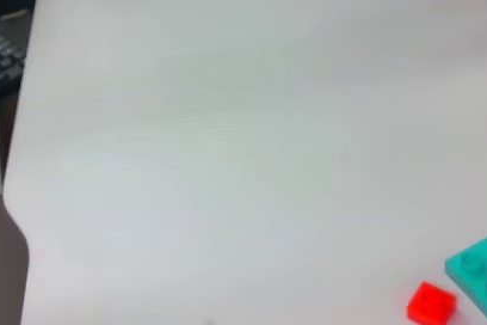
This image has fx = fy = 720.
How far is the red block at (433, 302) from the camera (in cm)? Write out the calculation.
True size ≈ 1.7 cm
Opposite edges: (423, 324), (440, 290)
Size in pixels = sqrt((440 - 423)^2 + (324 - 290)^2) = 38 px
Distance = focal length * true size / size in pixels = 720 * 1.7 / 38 = 32.2 cm
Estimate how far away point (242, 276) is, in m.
0.358
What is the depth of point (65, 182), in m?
0.441
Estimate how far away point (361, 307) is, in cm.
32.9
